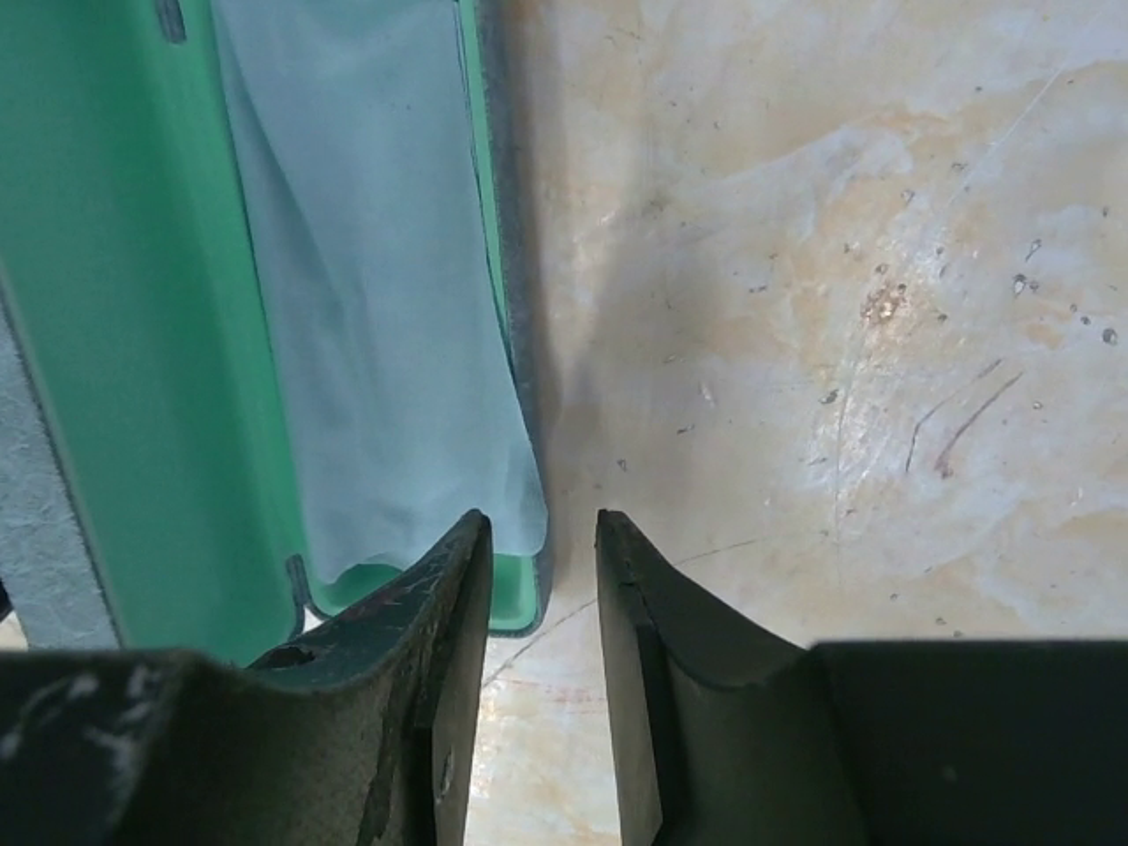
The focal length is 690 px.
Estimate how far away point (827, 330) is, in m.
0.150
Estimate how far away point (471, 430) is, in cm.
17.0
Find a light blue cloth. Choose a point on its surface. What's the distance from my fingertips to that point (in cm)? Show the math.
Where the fingertips would meet: at (546, 522), depth ≈ 14.9 cm
Light blue cloth: at (346, 89), depth ≈ 14.5 cm
Ahead = object depth - fingertip depth = 14.5 - 14.9 = -0.4 cm
Right of the fingertips ≈ -4.2 cm
Down from the fingertips ≈ -9.2 cm
Total distance = √(ahead² + right² + down²) = √((-0.4)² + (-4.2)² + (-9.2)²) = 10.1 cm
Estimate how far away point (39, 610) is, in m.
0.109
